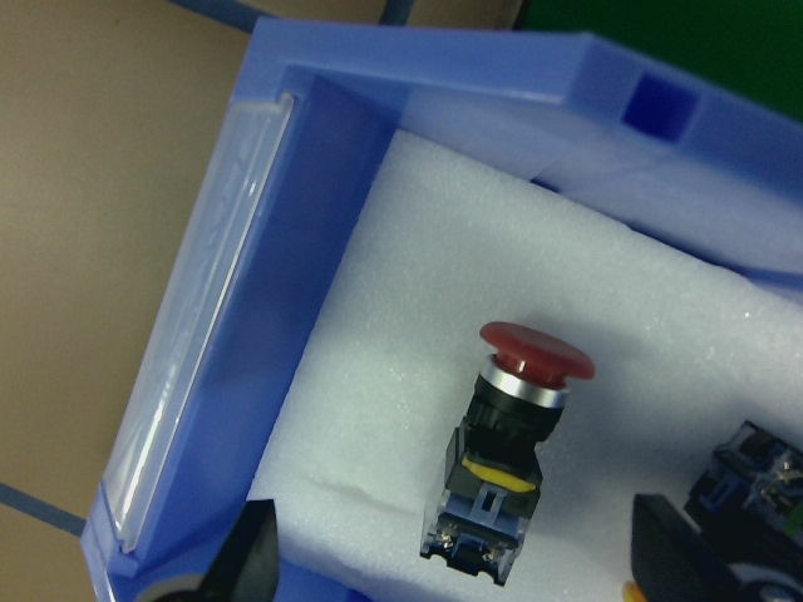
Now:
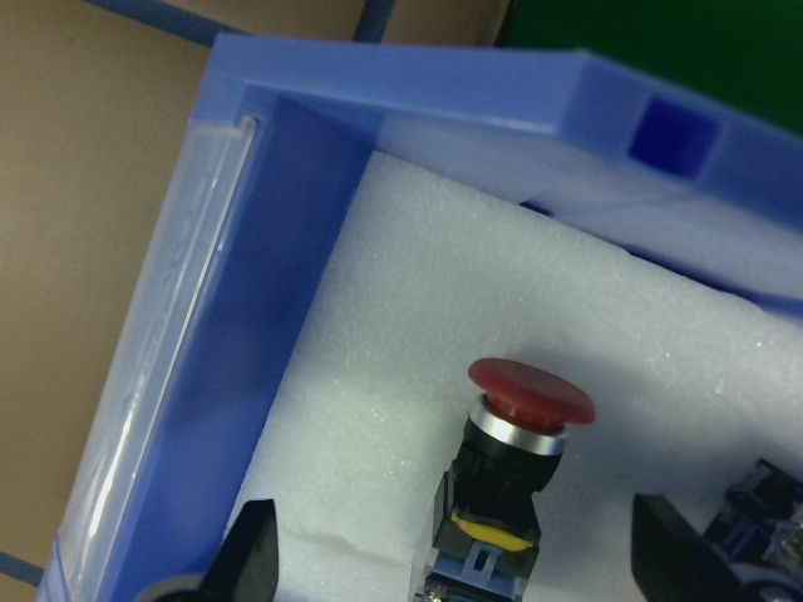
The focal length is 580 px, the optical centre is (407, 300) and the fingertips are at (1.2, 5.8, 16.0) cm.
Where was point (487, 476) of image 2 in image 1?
[495, 426]
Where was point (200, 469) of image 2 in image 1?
[234, 420]
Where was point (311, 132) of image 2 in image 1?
[342, 110]
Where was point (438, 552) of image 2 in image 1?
[450, 493]
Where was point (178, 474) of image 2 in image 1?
[215, 423]
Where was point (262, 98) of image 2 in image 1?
[300, 76]
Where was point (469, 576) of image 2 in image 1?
[478, 515]
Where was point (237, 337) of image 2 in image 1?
[271, 301]
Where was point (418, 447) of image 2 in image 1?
[432, 404]
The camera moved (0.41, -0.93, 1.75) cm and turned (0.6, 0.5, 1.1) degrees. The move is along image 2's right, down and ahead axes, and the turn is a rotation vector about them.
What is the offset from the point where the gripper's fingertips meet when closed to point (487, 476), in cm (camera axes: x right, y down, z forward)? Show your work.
In image 1: (495, 426)
Lens distortion: small
Without the rotation = (495, 426) rotated by (-0.6, -0.5, -1.1) degrees = (492, 431)
Parallax in y = 431 − 476 = -45 px
Pixels from centre = 431 − 300 = 131 px
Depth = (focal length × move down − pixels from centre × move ahead) / parallax = (580 × (-0.93) − 131 × 1.75) / (-45) = (-539.4 − 229.25) / (-45) = -768.65 / (-45) = 17.1 cm
Right of the camera = (x − centre x) × depth / focal length = (487 − 407) × 17.1 / 580 = 2.4 cm
Down from the camera = (y − centre y) × depth / focal length = (476 − 300) × 17.1 / 580 = 5.2 cm
Offset = (right, down, depth) − fingertips = (2.4, 5.2, 17.1) − (1.2, 5.8, 16.0) = (1.2, -0.6, 1.1) cm
Between the fingers? maybe
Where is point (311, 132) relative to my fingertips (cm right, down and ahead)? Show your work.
In image 1: (342, 110)
Lens distortion: small
Without the rotation = (342, 110) rotated by (-0.6, -0.5, -1.1) degrees = (334, 118)
Parallax in x = 334 − 311 = 23 px
Pixels from centre = 334 − 407 = -73 px
Depth = (focal length × move right − pixels from centre × move ahead) / parallax = (580 × 0.41 − (-73) × 1.75) / 23 = (237.8 − (-127.75)) / 23 = 365.55 / 23 = 15.9 cm
Right of the camera = (x − centre x) × depth / focal length = (311 − 407) × 15.9 / 580 = -2.6 cm
Down from the camera = (y − centre y) × depth / focal length = (132 − 300) × 15.9 / 580 = -4.6 cm
Offset = (right, down, depth) − fingertips = (-2.6, -4.6, 15.9) − (1.2, 5.8, 16.0) = (-3.8, -10.4, -0.1) cm
Between the fingers? no
